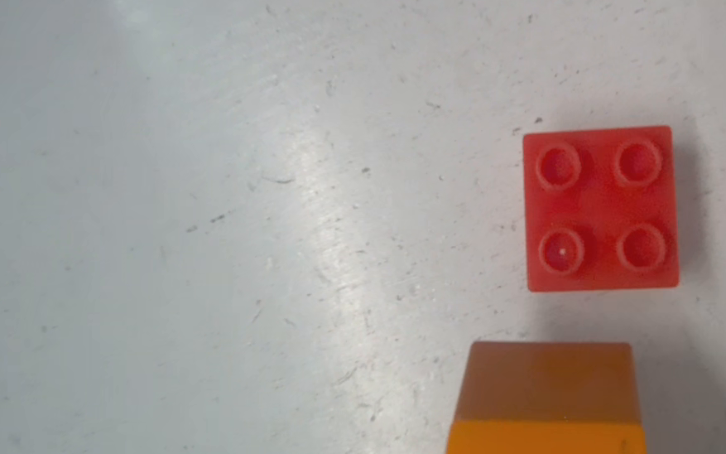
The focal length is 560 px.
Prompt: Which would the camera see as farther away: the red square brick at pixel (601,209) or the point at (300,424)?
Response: The point at (300,424)

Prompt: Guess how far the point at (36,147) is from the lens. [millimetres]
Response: 176 millimetres

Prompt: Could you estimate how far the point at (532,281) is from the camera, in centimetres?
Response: 10.8 centimetres

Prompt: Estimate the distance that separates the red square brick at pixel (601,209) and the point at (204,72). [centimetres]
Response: 10.8 centimetres

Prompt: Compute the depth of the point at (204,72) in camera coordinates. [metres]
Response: 0.159 metres

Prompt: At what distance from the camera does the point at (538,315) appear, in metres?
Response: 0.125 metres

